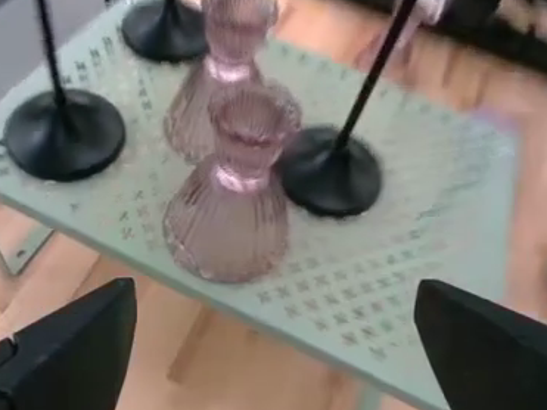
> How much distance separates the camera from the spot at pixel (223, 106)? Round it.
About 19 cm
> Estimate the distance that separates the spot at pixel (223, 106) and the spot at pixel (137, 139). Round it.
About 11 cm
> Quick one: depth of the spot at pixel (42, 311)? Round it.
About 35 cm
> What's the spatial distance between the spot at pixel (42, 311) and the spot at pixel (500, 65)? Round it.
About 62 cm
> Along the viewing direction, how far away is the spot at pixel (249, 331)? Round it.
About 38 cm
